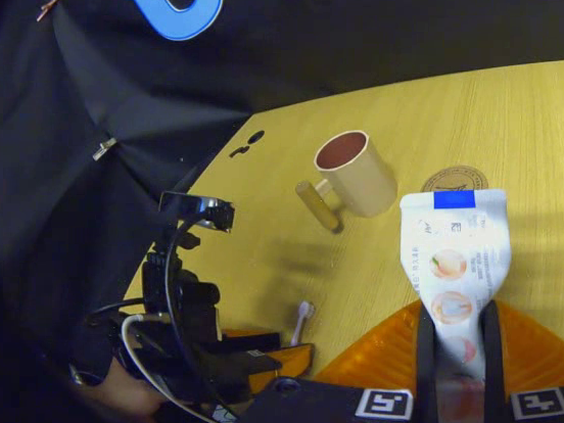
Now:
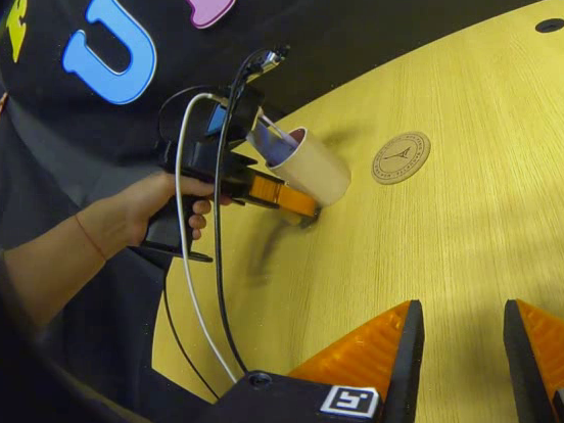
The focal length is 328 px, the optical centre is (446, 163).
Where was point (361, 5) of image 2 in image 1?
[452, 11]
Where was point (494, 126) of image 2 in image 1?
[554, 186]
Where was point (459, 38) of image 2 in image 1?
[539, 70]
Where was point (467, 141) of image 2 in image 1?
[523, 194]
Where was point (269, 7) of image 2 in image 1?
out of view
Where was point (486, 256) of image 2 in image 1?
hidden
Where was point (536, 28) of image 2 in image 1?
out of view
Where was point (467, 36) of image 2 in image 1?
[548, 71]
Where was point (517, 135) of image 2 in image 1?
out of view
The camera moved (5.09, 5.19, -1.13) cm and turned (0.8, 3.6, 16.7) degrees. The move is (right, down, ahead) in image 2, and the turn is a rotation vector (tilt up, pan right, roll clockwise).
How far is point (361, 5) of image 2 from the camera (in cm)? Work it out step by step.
Same point in image 1: (452, 11)
Lens distortion: too large to triangulate
Depth by eye ~ 53.6 cm
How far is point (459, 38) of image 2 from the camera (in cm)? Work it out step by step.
Same point in image 1: (539, 70)
Lens distortion: too large to triangulate
Depth by eye ~ 60.3 cm
